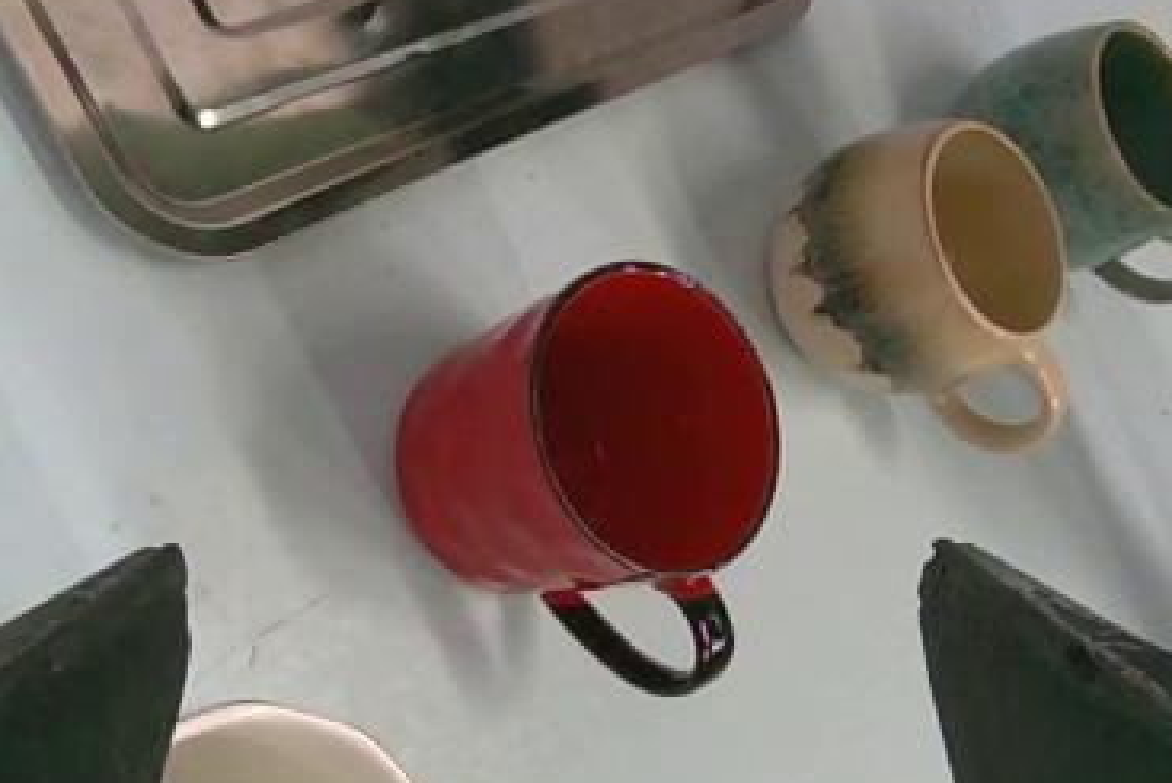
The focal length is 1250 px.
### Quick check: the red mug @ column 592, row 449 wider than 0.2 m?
No

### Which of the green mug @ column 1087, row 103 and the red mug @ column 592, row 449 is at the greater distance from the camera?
green mug

